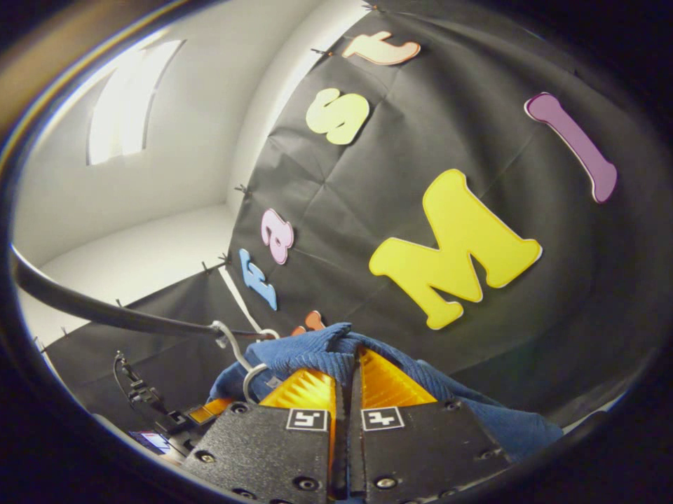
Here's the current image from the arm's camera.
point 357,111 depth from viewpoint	536 millimetres
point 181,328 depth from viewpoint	176 millimetres
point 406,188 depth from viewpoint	496 millimetres
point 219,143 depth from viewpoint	1708 millimetres
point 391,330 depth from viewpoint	588 millimetres
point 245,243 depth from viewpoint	1055 millimetres
